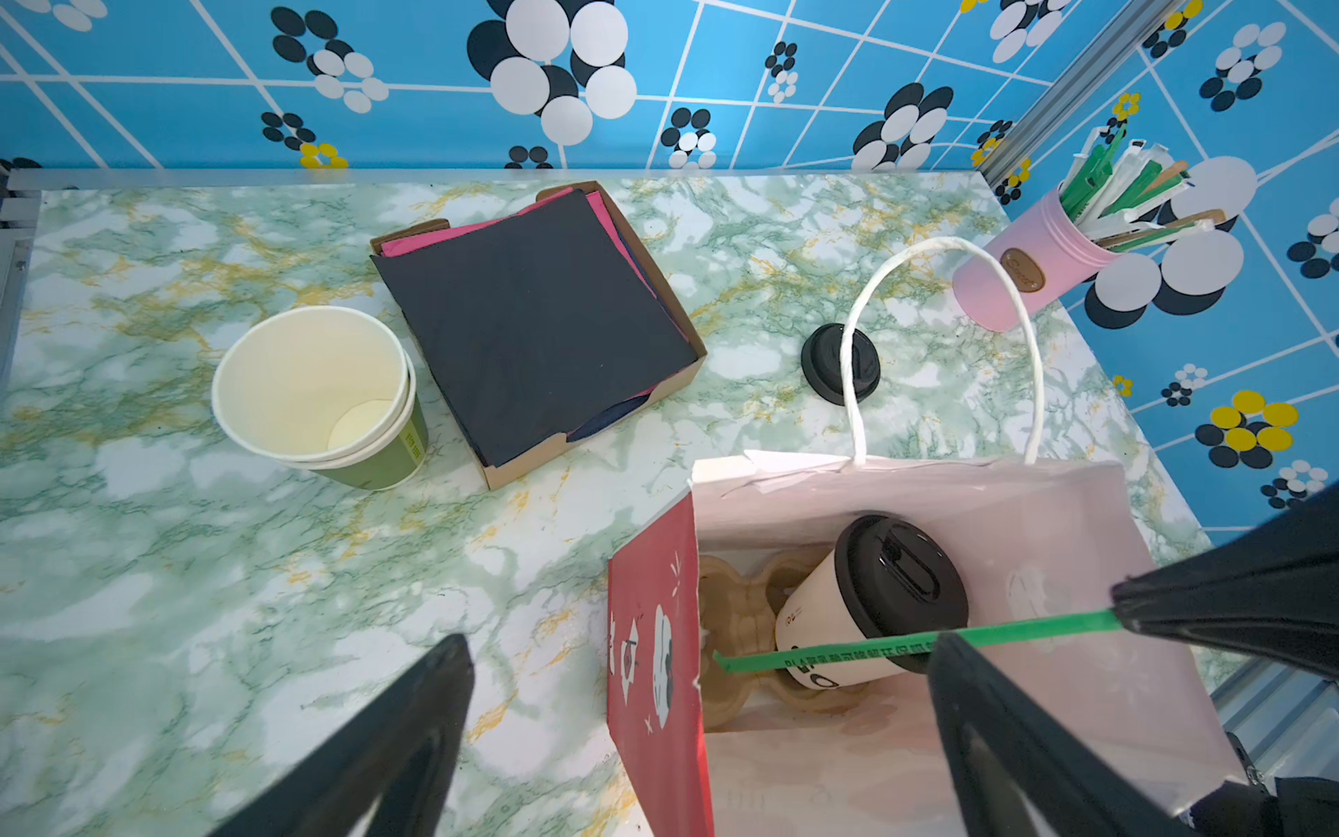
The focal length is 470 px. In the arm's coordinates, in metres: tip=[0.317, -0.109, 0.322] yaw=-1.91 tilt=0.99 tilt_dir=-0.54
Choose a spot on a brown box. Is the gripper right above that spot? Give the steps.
Brown box: at (555, 446)
Going straight down, the gripper lands at: (575, 659)
Gap right in the picture ≈ -0.034 m
Gap up in the picture ≈ 0.145 m
Picture right, in the arm's axes = (cos(yaw), sin(yaw)) = (cos(-1.91), sin(-1.91)) = (-0.333, -0.943)
Picture up, in the arm's axes = (-sin(yaw), cos(yaw)) = (0.943, -0.333)
Move = gap right × picture right + gap up × picture up = -0.034 × (-0.333, -0.943) + 0.145 × (0.943, -0.333) = (0.148, -0.016) m
New position = tip + move = (0.317, -0.109) + (0.148, -0.016) = (0.465, -0.125) m
Length of the move = √(0.148² + (-0.016)²) = 0.149 m
Lined up (within 0.02 m)? 0.149 ≥ 0.02, so no
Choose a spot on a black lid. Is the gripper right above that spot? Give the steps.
Black lid: at (904, 594)
Going straight down, the gripper lands at: (575, 659)
Gap right in the picture ≈ 0.182 m
Gap up in the picture ≈ 0.032 m
Picture right, in the arm's axes = (cos(yaw), sin(yaw)) = (cos(-1.91), sin(-1.91)) = (-0.333, -0.943)
Picture up, in the arm's axes = (-sin(yaw), cos(yaw)) = (0.943, -0.333)
Move = gap right × picture right + gap up × picture up = 0.182 × (-0.333, -0.943) + 0.032 × (0.943, -0.333) = (-0.030, -0.182) m
New position = tip + move = (0.317, -0.109) + (-0.030, -0.182) = (0.287, -0.291) m
Length of the move = √((-0.030)² + (-0.182)²) = 0.184 m
Lined up (within 0.02 m)? 0.184 ≥ 0.02, so no
